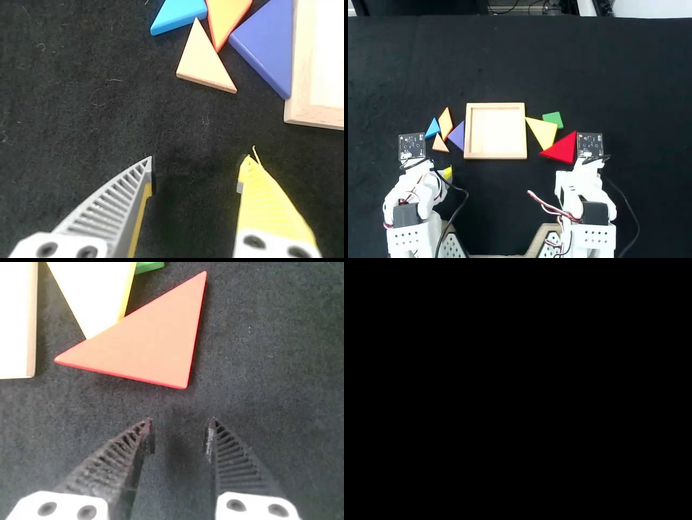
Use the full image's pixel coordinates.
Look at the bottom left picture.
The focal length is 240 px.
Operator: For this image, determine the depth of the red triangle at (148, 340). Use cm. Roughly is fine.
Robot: 13
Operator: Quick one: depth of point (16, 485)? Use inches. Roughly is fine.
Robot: 6
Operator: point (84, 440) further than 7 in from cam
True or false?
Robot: false
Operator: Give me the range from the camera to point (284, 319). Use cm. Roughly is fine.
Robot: 14
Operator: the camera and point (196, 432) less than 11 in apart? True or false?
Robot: true
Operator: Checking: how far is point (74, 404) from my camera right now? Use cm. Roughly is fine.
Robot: 15
